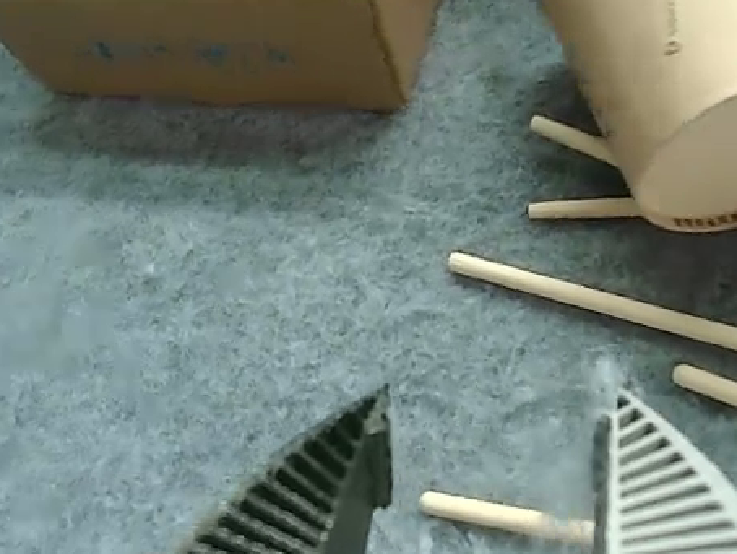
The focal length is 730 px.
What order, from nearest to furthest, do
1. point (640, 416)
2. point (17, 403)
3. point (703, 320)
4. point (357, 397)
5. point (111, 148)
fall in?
point (640, 416), point (703, 320), point (357, 397), point (17, 403), point (111, 148)

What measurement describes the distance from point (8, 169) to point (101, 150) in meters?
0.039

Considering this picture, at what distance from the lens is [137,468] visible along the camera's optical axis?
22.0 centimetres

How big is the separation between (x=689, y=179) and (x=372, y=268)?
96 millimetres

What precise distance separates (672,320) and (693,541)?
110 mm

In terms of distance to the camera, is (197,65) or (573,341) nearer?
(573,341)

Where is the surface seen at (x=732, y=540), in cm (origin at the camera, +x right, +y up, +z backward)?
(4.4, -3.2, -8.5)

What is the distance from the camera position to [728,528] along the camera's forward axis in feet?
0.284

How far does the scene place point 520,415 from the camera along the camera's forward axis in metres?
0.192

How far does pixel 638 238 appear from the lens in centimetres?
20.4

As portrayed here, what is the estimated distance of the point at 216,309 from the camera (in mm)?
236

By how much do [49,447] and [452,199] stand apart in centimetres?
14.5

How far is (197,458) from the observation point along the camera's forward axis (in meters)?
0.215

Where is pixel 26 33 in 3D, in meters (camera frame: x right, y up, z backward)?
(-0.118, 0.084, -0.266)

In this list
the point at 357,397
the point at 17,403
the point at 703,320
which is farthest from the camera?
the point at 17,403

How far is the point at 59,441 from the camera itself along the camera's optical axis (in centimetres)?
23.2

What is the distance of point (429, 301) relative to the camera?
0.214 meters

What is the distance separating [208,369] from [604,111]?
13.6 cm

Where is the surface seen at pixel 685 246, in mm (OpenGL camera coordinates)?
(88, 9, -198)

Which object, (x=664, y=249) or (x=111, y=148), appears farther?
(x=111, y=148)

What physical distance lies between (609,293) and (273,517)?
0.431 feet

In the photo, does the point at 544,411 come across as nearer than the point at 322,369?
Yes

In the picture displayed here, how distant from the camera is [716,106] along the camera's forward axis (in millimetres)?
143
